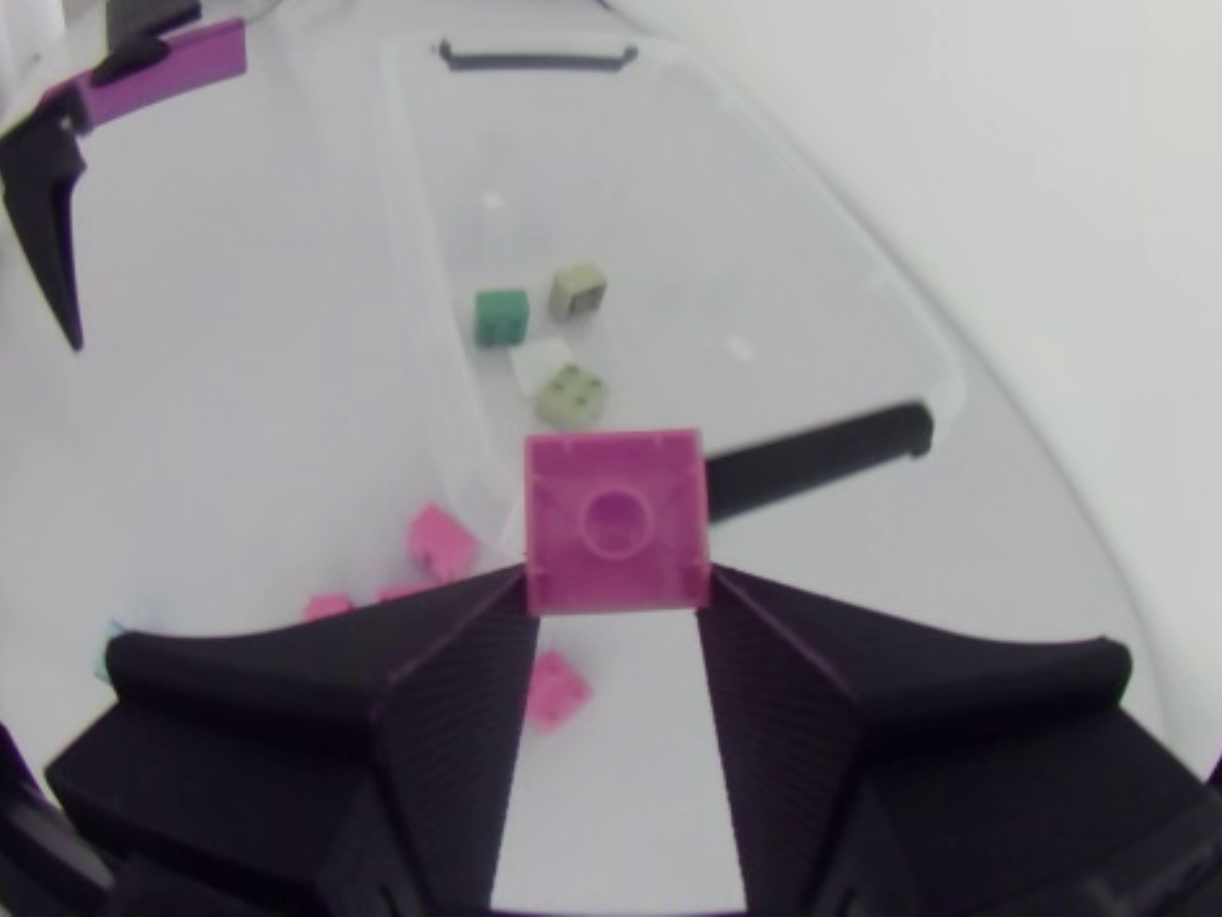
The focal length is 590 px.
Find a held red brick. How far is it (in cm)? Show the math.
Pixel: (616, 515)
Edges: (614, 431), (619, 612)
Size in the image = sqrt((619 - 614)^2 + (612 - 431)^2) = 181 px
Real size: about 3.1 cm
Depth = focal length * real size / size in the image = 590 * 3.1 / 181 = 10.1 cm
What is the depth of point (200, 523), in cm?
26.0
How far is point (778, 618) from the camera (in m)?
0.066
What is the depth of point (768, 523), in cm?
35.1
